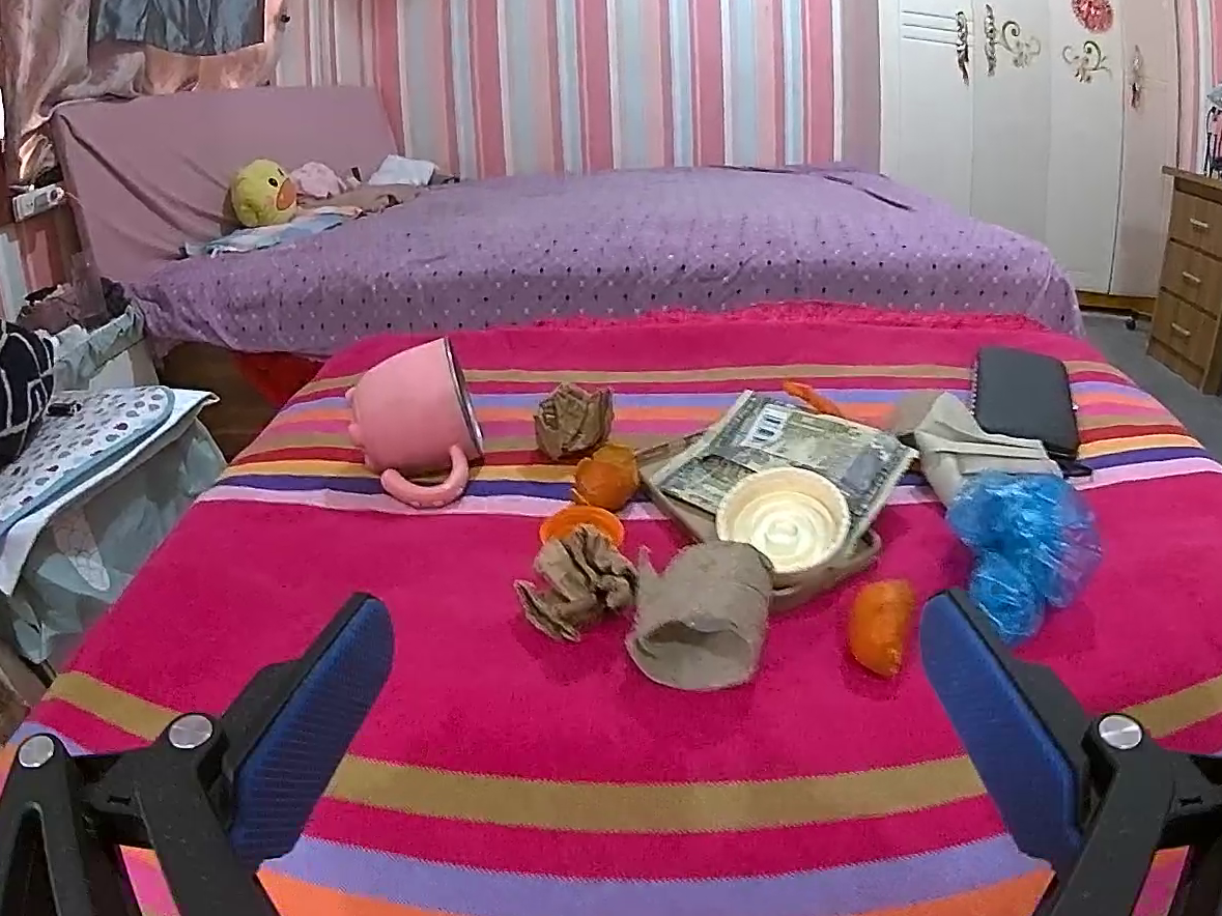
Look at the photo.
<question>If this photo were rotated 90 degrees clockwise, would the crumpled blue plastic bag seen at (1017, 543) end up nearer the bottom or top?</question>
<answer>Bottom</answer>
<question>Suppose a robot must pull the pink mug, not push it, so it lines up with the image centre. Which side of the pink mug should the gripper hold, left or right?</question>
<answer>Right</answer>
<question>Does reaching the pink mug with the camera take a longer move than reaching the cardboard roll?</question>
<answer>Yes</answer>
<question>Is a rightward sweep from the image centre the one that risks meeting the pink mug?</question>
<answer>No</answer>
